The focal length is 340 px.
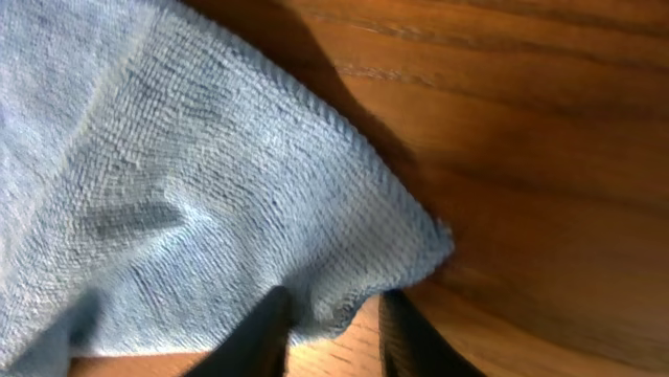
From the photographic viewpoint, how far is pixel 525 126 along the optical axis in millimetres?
74

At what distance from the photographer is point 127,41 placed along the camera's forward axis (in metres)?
0.083

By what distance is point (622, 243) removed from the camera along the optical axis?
7.4 cm

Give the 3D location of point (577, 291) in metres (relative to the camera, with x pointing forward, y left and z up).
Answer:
(0.080, -0.059, -0.025)

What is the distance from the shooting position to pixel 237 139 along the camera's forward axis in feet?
0.287

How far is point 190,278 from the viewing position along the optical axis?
0.107m

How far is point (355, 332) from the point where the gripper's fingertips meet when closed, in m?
0.016

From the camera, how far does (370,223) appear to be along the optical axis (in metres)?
0.082

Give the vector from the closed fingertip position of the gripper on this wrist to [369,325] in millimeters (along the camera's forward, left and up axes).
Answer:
(8, -12, -7)

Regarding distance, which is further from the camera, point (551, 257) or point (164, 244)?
point (164, 244)

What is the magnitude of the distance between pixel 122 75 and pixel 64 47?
0.030 metres

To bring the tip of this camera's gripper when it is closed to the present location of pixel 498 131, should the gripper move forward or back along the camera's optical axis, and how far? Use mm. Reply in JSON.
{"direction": "back", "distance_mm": 18}

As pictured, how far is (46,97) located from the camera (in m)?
0.099

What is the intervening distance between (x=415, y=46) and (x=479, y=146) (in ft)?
0.089

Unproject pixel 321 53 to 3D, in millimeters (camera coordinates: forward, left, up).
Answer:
(85, 3, 33)

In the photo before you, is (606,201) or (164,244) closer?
(606,201)

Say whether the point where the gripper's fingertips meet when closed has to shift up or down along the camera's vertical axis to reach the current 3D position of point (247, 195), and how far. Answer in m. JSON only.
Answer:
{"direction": "up", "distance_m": 0.033}

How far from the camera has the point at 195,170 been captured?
0.092 meters

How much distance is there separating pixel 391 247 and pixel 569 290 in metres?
0.044

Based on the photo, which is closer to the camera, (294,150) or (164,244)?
(294,150)

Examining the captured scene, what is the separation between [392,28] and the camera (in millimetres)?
78

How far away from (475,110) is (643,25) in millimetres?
32

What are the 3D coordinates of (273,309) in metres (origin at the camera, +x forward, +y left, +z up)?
(0.083, 0.014, -0.030)

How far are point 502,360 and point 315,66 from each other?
0.305ft

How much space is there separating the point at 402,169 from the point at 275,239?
39 mm
